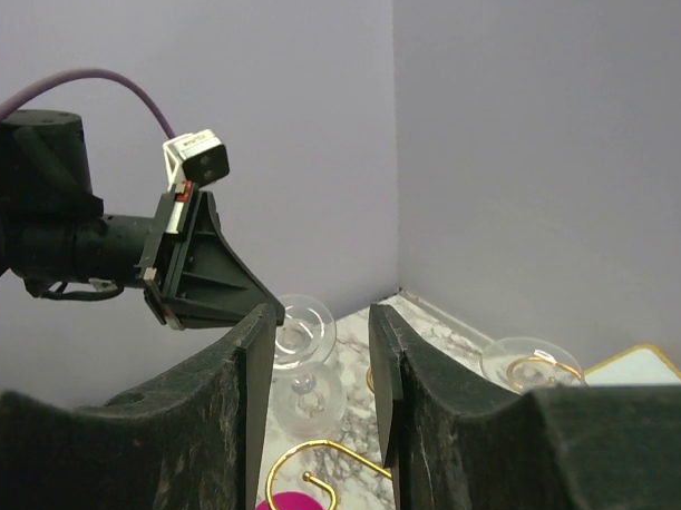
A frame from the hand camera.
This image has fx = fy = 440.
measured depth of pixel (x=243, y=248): 82 cm
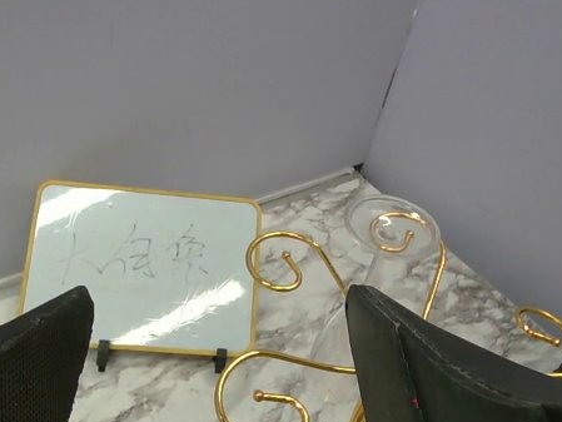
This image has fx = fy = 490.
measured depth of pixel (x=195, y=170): 78 cm
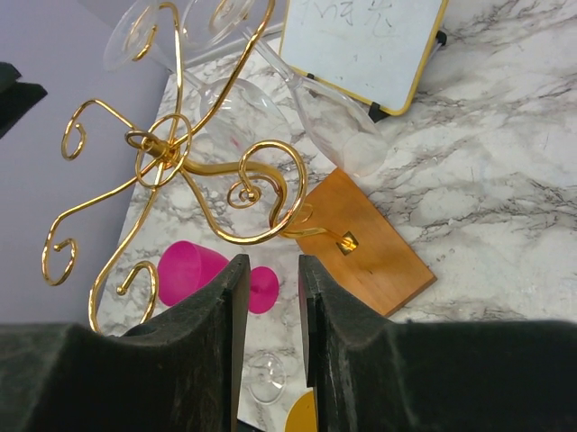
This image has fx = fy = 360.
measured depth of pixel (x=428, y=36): 44 cm
